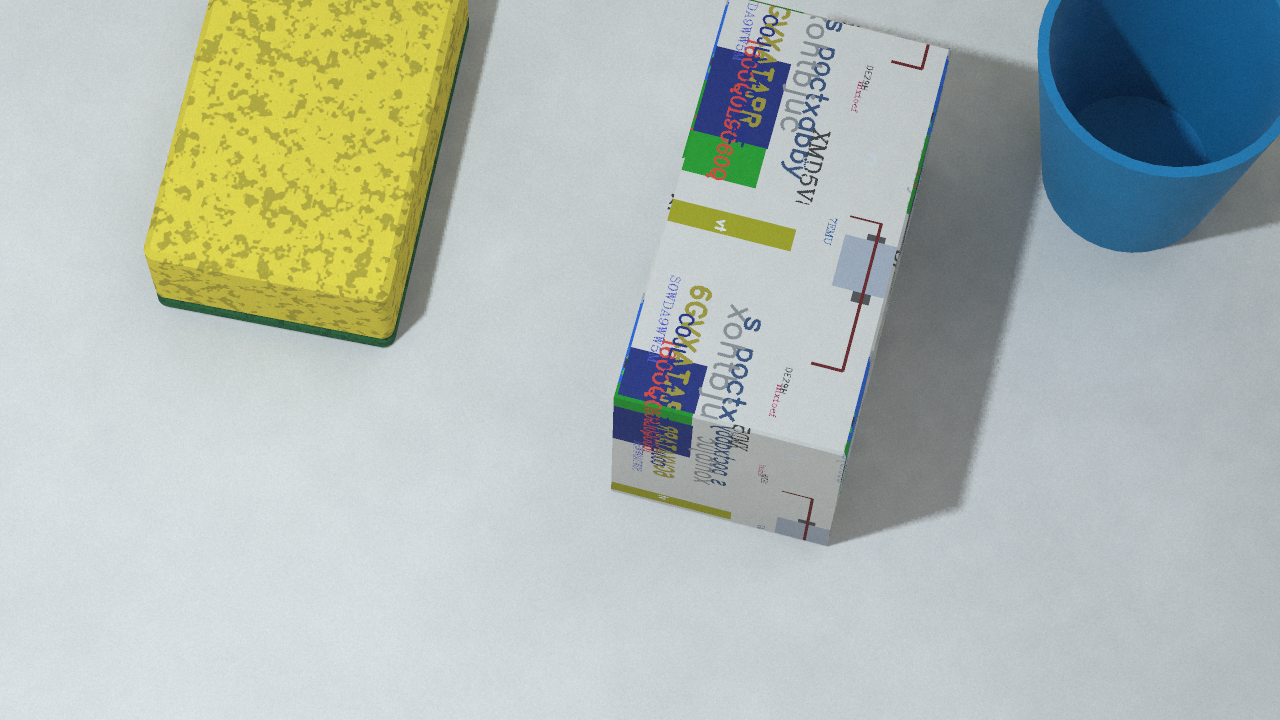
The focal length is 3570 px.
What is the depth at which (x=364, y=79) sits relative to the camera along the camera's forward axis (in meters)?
0.995

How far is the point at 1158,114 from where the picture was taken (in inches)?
40.65

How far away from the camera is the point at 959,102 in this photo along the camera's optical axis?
1.037m

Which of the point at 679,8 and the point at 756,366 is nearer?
the point at 756,366

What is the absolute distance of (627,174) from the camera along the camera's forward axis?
1.028 meters

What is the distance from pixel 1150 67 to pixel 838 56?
0.372ft

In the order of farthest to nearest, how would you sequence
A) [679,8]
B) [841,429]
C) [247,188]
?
[679,8] > [247,188] > [841,429]

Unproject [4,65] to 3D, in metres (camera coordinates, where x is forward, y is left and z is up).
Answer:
(1.036, 0.184, 0.085)

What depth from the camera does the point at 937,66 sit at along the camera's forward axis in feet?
3.133

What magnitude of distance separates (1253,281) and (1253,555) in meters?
0.082

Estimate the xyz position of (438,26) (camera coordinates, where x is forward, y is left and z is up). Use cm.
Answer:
(100.1, 5.6, 9.3)

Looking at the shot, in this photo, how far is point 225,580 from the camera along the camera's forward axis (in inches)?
38.72

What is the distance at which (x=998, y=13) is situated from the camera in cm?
104.8

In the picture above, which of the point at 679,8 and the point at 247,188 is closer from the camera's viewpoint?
the point at 247,188

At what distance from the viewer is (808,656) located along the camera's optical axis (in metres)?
0.979

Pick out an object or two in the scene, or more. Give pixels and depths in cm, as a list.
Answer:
- cup (1153, 111): 103.3 cm

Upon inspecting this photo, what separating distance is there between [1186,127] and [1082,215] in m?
0.051
